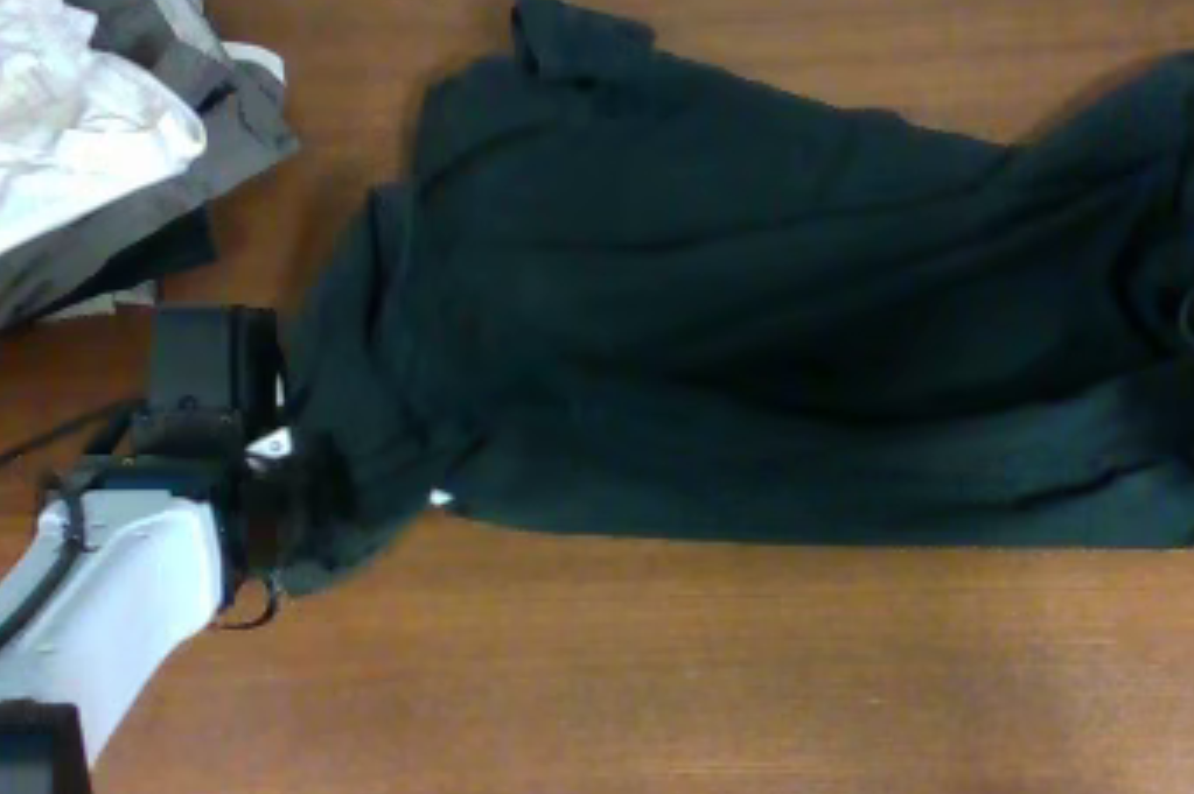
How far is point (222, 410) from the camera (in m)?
0.719
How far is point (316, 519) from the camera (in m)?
0.842
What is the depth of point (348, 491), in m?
0.843
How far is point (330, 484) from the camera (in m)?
0.843
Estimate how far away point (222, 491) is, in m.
0.662
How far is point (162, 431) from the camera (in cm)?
71.9
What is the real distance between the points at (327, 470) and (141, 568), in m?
0.257
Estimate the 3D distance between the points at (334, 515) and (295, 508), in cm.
4.0
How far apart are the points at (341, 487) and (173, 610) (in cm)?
23.3
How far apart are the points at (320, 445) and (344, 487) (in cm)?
2.6
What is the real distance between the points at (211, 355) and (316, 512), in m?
0.146
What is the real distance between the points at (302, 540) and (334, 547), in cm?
1.7
